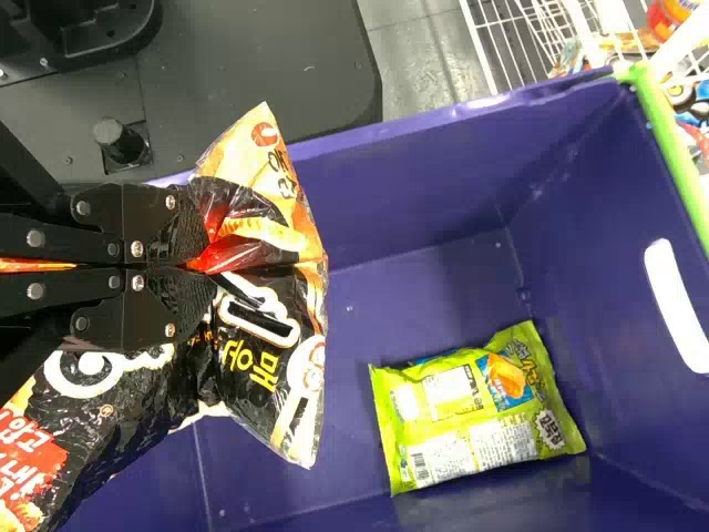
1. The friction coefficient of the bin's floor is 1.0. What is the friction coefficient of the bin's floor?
The friction coefficient of the bin's floor is 1.0.
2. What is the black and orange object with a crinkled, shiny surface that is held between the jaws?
It is a bag of snacks.
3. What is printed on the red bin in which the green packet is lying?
The bin in which the green packet is lying is purple rather than red, and no print is visible on it.
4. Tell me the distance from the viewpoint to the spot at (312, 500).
Roughly 35.4 cm from the viewpoint.
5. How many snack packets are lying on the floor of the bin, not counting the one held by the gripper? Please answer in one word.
One
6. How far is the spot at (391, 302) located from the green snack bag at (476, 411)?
Approximately 11.5 cm.
